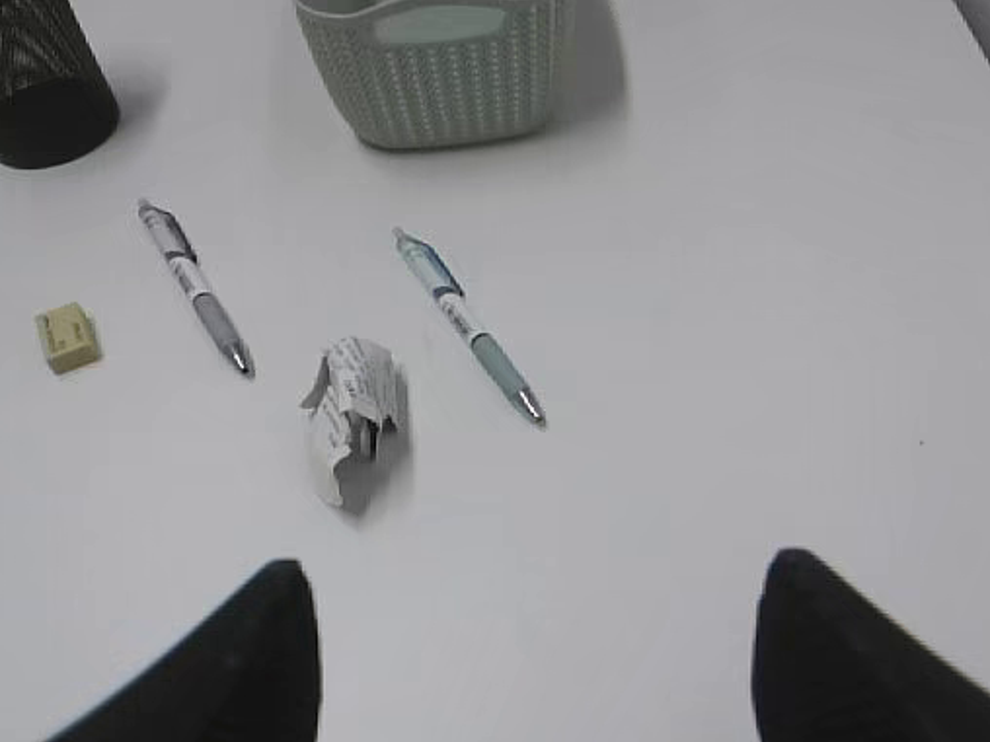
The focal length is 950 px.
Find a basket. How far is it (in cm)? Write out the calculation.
Location: (425, 73)
Edges: (320, 73), (564, 73)
Apparent span = 564 - 320 = 244 px
Actual span ~ 12.7 cm
Distance from the camera = focal length * actual span / apparent span = 950 * 12.7 / 244 = 49.4 cm
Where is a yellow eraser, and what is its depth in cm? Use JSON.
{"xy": [67, 335], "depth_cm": 45.3}
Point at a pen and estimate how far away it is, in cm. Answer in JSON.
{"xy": [418, 254], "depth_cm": 48.0}
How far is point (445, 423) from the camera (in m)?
0.423
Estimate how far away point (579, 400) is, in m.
0.427
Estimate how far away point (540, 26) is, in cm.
47.8
